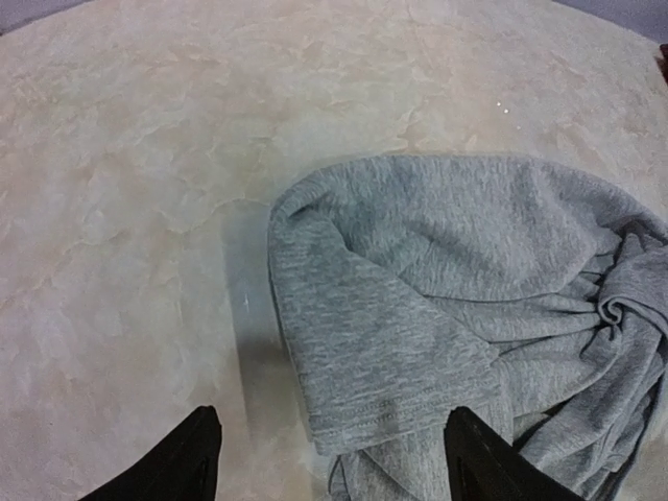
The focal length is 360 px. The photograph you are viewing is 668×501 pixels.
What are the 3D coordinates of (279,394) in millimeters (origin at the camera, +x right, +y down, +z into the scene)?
(-28, 80, 179)

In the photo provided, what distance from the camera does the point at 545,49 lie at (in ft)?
0.898

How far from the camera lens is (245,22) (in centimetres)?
23.7

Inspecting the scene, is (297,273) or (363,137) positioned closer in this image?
(297,273)

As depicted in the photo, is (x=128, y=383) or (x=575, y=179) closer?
(x=128, y=383)

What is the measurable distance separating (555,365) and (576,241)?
0.080 m

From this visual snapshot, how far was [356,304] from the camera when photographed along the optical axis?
0.541 feet

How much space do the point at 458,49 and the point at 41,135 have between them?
1.112 ft

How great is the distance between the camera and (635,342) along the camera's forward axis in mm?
173

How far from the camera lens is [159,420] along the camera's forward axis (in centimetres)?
16.7

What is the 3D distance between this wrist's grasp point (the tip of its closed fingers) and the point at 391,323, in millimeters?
80

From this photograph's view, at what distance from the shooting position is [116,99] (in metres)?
0.210

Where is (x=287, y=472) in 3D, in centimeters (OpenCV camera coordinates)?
(-2.4, 12.6, 16.9)

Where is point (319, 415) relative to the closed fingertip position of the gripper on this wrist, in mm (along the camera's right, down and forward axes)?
(-5, 21, 50)

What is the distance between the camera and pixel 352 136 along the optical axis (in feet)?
0.724

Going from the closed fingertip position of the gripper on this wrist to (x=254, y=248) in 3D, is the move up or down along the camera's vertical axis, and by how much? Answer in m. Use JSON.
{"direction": "up", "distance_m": 0.051}

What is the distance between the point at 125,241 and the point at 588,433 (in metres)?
0.301

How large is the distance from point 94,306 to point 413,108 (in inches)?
9.61

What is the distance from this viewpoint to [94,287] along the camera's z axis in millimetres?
180

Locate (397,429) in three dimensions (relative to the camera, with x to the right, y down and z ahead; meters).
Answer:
(0.030, 0.084, 0.146)

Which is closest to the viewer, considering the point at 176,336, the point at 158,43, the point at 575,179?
the point at 176,336

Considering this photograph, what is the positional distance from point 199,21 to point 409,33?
0.559ft

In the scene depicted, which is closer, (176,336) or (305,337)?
(305,337)

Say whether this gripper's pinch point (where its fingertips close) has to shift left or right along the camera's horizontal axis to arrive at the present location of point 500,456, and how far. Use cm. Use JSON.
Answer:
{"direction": "right", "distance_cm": 3.7}

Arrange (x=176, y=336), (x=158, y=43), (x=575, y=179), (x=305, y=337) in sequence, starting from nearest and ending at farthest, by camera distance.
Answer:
(x=305, y=337) → (x=176, y=336) → (x=575, y=179) → (x=158, y=43)

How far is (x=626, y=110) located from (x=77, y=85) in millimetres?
522

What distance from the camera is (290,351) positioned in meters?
0.155
